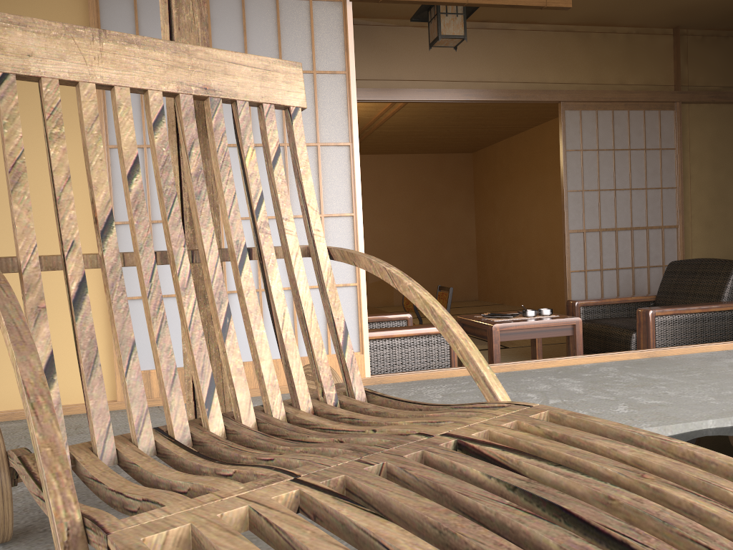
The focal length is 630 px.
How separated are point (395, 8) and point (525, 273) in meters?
5.65

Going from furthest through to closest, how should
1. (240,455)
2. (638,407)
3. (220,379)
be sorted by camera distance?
1. (638,407)
2. (220,379)
3. (240,455)

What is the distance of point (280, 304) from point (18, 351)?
0.53m

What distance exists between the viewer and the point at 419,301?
113cm

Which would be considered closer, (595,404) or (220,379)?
(220,379)

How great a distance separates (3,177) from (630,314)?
12.3 feet

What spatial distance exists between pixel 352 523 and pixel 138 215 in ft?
2.34

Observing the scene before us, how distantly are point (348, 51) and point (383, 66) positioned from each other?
6.16ft

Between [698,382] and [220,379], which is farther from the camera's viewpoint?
[698,382]

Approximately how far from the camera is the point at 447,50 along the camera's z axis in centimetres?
444

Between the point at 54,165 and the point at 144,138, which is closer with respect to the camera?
the point at 54,165

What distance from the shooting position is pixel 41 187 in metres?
2.35

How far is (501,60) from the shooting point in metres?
4.53

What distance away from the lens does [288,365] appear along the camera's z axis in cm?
116

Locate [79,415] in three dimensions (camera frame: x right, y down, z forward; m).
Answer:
(-1.07, 0.47, 2.35)

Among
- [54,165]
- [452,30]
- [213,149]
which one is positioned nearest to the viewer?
[54,165]

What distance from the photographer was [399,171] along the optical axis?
1047cm

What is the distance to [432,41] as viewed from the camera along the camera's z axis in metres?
3.63

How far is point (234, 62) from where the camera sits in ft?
4.09

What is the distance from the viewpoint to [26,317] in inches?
37.2

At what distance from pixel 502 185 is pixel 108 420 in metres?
9.24

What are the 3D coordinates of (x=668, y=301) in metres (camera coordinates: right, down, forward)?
(2.00, 0.09, 4.20)

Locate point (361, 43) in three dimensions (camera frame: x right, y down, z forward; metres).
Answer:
(-0.04, -1.65, 4.30)
